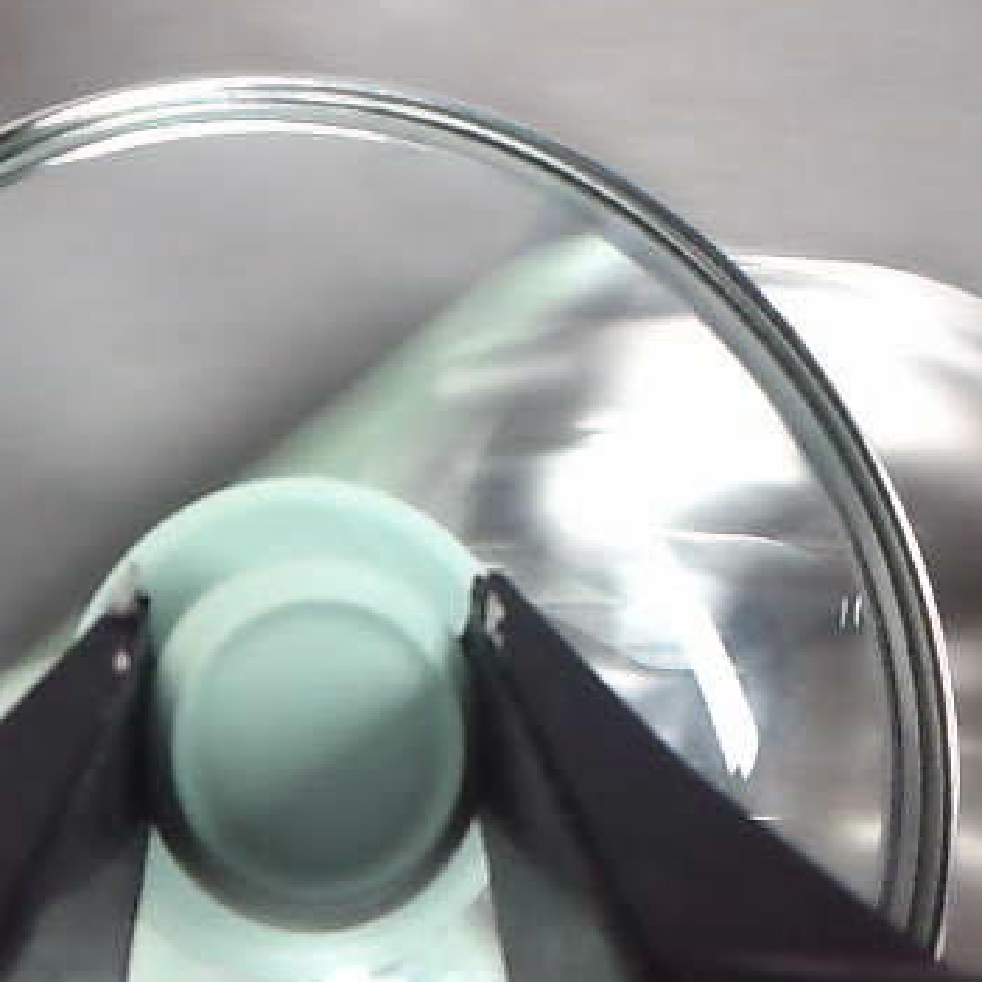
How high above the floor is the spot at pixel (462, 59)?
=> Approx. 0.0 cm
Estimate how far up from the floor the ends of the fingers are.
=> Approx. 24.2 cm
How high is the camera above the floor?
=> Approx. 36.9 cm
